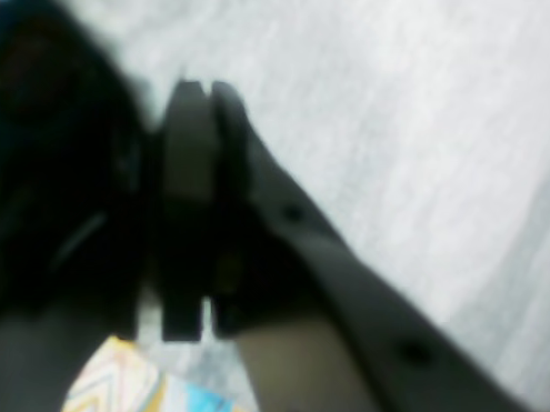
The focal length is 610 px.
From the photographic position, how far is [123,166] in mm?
96

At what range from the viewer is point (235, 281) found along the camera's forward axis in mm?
97

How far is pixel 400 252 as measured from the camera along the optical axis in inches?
9.41

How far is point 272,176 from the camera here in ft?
0.312

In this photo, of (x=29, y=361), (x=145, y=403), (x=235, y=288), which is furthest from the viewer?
(x=145, y=403)

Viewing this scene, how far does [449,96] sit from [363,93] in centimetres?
6.3

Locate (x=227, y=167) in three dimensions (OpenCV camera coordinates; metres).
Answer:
(-0.008, -0.006, 0.097)

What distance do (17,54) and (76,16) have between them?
0.012 m

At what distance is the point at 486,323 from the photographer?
38.3 cm

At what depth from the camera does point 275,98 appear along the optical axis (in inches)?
5.53

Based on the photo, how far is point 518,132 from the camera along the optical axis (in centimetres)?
30.7

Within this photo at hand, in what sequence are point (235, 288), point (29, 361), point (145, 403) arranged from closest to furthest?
1. point (29, 361)
2. point (235, 288)
3. point (145, 403)

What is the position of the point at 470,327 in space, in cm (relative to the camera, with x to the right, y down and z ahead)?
(10.5, 6.6, 36.1)

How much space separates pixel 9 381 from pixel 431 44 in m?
0.168

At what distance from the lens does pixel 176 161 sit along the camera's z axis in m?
0.092

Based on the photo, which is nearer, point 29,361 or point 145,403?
point 29,361

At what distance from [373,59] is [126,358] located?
103 mm

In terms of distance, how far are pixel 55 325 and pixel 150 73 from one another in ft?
0.157

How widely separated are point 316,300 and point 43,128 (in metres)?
0.053

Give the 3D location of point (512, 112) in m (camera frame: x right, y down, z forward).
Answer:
(0.105, -0.043, 0.291)

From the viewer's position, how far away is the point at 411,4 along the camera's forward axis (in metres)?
0.180
